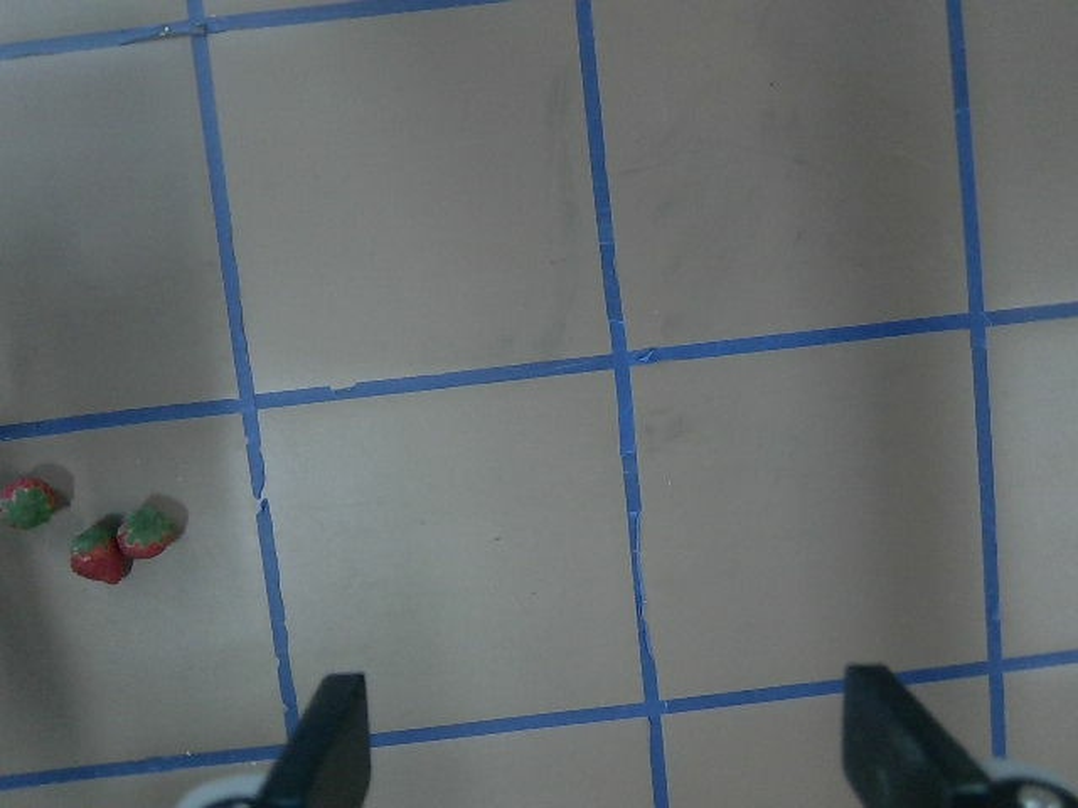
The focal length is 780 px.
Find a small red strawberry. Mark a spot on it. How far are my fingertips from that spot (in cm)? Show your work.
Where the fingertips would meet: at (600, 687), depth ~ 16.0 cm
Small red strawberry: at (27, 500), depth ~ 49.5 cm
Forward = object depth - fingertip depth = 49.5 - 16.0 = 33.5 cm
Right of the fingertips ~ -33.8 cm
Down from the fingertips ~ 0.2 cm
Distance = sqrt(forward**2 + right**2 + down**2) = sqrt(33.5**2 + (-33.8)**2 + 0.2**2) = 47.6 cm
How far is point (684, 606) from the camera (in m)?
0.526
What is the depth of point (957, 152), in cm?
50.3
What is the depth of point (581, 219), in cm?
50.2
